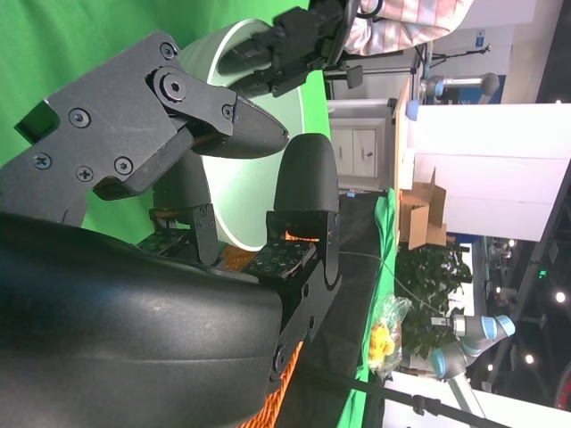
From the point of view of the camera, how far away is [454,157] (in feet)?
7.599

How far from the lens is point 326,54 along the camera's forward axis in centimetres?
32.9

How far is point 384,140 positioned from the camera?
2.100m

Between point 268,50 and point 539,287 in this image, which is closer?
point 268,50

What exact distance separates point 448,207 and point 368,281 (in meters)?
1.721

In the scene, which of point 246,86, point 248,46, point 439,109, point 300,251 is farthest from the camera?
point 439,109

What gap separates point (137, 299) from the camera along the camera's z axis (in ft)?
0.232

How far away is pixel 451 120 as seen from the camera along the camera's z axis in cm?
219.2

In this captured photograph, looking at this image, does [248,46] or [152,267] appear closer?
[152,267]

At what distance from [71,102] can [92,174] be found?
18 mm

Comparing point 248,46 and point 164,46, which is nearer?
point 164,46

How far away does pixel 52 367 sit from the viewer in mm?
60

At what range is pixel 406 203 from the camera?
2288mm

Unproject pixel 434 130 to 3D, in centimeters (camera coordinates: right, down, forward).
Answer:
(94.5, -53.8, 224.8)

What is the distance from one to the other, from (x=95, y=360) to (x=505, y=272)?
601.4 cm

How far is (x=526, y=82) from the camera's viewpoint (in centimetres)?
431.2

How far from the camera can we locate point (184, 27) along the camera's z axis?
33.0 centimetres

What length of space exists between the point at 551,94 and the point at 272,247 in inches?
216.79

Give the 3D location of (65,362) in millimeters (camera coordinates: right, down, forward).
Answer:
(-40, 27, 61)

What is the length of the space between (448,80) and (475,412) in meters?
2.115

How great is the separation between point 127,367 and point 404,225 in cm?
239.8

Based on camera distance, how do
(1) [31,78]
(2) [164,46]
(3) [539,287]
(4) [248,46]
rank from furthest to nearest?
1. (3) [539,287]
2. (4) [248,46]
3. (1) [31,78]
4. (2) [164,46]

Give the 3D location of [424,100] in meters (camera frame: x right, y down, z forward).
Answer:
(0.966, -0.812, 2.480)
